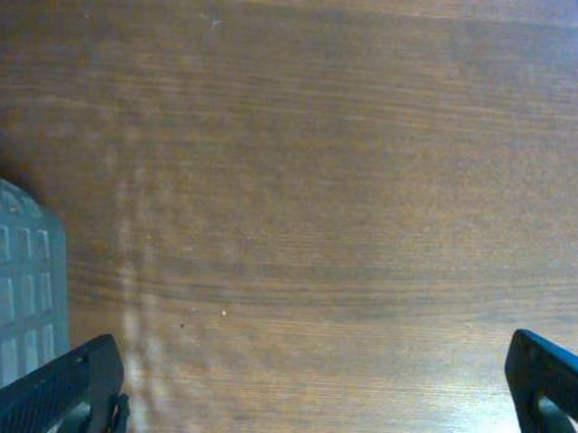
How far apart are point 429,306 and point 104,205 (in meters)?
0.296

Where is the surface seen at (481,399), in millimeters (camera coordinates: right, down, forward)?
(167, 160, 327)

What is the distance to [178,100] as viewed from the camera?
13.92 inches

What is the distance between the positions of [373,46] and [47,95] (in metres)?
0.294

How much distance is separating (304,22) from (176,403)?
353 mm

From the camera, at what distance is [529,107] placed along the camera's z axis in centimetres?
34.3

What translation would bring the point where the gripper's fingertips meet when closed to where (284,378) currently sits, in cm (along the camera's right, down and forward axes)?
(-0.9, 10.4, 23.9)

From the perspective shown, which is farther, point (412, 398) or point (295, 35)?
point (295, 35)

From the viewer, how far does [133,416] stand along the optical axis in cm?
33.6

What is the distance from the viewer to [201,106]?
0.353 metres

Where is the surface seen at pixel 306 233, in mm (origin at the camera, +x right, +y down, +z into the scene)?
(16, 15, 342)

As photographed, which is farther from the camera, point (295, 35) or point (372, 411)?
point (295, 35)

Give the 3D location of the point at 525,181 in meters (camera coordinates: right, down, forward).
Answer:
(0.215, -0.032, 0.339)

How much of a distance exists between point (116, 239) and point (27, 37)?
19.9 cm

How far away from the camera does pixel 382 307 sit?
1.100ft

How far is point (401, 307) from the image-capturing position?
335 millimetres

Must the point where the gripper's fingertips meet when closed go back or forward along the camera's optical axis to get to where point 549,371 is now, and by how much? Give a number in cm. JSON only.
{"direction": "back", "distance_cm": 2.2}

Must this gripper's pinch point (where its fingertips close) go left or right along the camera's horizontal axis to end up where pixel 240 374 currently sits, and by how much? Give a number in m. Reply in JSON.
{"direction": "left", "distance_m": 0.047}

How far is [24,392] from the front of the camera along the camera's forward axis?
0.071m

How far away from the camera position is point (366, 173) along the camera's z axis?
0.344 metres

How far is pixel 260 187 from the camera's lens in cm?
34.6

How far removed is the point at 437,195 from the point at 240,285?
0.191m

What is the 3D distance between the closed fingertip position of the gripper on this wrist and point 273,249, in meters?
0.247

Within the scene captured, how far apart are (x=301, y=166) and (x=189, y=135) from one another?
0.336 feet
